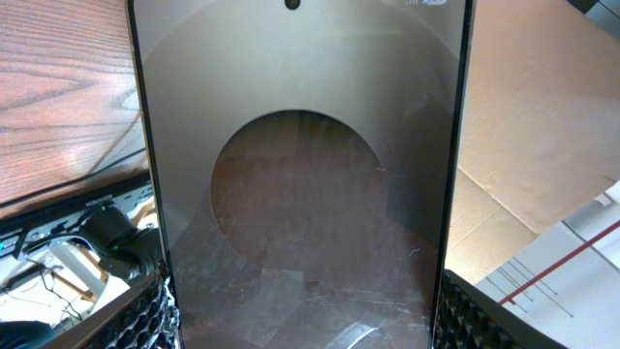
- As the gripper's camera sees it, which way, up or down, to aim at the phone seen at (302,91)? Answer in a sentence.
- I'd say up.
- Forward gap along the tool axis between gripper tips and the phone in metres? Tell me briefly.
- Around 0.008 m to go.
